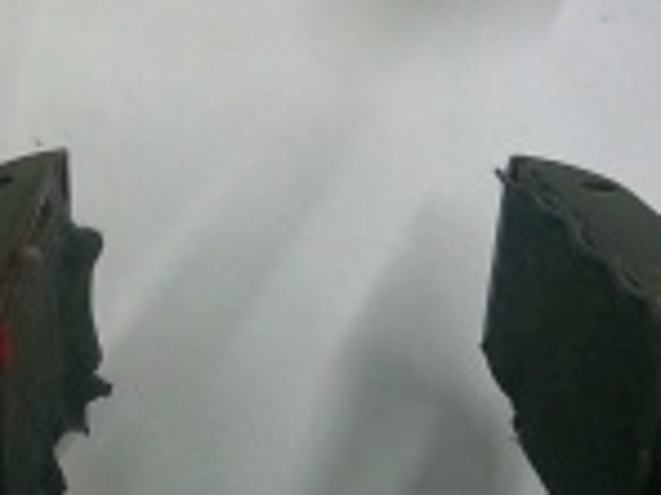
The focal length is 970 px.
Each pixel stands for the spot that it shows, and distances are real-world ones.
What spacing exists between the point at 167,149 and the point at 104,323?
1.08 inches

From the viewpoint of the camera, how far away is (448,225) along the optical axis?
0.132m

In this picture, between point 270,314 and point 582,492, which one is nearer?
point 582,492

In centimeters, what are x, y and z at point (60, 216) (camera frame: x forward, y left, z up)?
(8.4, 2.4, 0.3)

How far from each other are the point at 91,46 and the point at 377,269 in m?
0.054

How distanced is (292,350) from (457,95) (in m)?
0.048

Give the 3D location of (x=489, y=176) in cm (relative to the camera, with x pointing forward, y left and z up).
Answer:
(13.7, -2.1, 1.0)

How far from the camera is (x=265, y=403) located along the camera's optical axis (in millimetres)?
116

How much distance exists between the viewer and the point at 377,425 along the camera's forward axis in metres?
0.116

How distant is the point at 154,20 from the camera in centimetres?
14.4

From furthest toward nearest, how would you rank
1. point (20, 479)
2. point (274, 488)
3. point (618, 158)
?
point (618, 158), point (274, 488), point (20, 479)

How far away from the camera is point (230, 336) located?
4.71 inches

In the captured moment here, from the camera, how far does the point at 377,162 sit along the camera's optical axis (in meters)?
0.136

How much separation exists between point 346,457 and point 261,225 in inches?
1.28

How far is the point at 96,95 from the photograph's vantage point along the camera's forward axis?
135mm

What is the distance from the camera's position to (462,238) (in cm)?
13.1

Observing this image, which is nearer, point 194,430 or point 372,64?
point 194,430

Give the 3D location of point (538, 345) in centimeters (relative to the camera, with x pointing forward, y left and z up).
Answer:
(9.1, -1.8, -0.9)

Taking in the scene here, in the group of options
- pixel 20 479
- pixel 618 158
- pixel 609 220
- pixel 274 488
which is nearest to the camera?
pixel 20 479

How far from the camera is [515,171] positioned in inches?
3.78

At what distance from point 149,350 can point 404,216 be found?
1.52 inches

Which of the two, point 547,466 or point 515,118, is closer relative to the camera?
point 547,466
